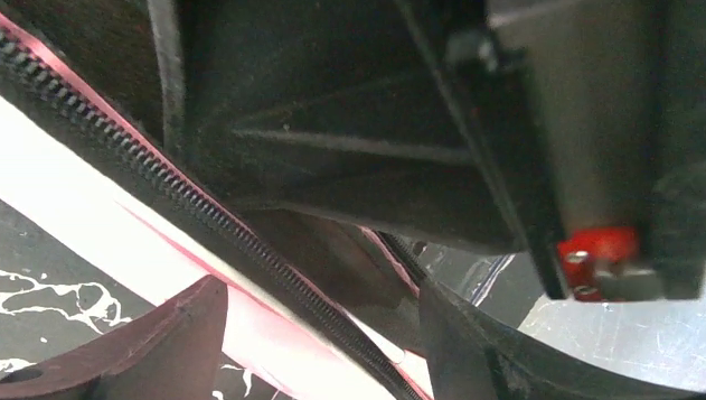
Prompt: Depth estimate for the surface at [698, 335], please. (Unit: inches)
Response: About 19.3 inches from the camera.

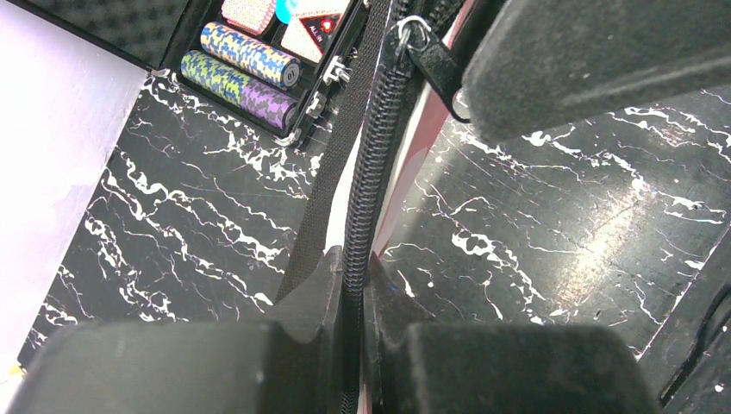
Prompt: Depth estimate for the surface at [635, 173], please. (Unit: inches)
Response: About 13.8 inches from the camera.

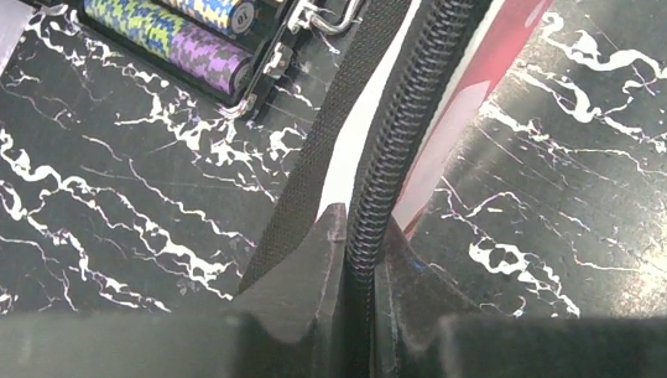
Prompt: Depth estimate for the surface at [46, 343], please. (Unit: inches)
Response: About 1.4 inches from the camera.

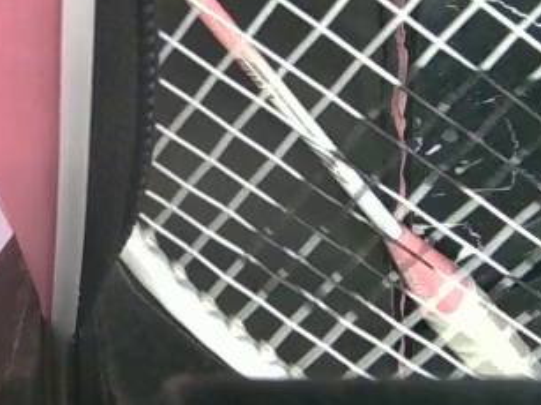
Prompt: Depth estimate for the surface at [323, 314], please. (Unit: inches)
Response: About 14.5 inches from the camera.

